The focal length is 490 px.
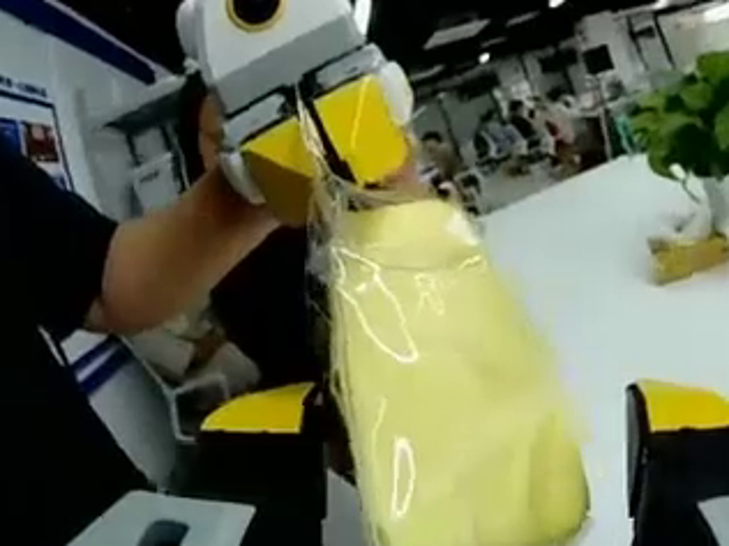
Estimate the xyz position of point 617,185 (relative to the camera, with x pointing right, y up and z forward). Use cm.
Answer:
(78.7, 26.0, 136.5)

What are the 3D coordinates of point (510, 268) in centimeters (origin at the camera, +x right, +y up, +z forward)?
(33.4, 0.7, 108.8)

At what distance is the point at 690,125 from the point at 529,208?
3.379 feet

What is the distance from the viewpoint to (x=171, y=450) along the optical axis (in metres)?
2.119

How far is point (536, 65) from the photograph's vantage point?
5308 millimetres

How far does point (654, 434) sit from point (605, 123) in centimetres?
567.9

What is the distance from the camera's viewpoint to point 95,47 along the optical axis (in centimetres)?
244.7

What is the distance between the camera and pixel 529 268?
1033 mm

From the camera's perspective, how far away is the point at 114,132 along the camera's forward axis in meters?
2.505

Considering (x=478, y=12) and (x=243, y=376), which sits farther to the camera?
(x=478, y=12)

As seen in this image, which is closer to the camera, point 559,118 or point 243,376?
point 243,376

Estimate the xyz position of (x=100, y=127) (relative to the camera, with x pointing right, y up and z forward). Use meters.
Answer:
(-1.507, 0.700, 2.349)

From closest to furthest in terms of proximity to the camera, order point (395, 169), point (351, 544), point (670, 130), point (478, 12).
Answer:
point (395, 169), point (351, 544), point (670, 130), point (478, 12)

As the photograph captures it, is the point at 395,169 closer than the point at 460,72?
Yes

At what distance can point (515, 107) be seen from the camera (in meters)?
5.511

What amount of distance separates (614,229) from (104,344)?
206.0 centimetres

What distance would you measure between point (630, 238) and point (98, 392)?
199.5cm

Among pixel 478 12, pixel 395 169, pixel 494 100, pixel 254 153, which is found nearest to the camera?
pixel 395 169

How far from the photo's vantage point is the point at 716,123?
20.75 inches

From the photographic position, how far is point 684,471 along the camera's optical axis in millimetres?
66

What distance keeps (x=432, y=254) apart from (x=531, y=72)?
614.5cm

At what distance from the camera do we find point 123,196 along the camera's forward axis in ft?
8.069

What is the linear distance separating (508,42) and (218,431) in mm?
6252
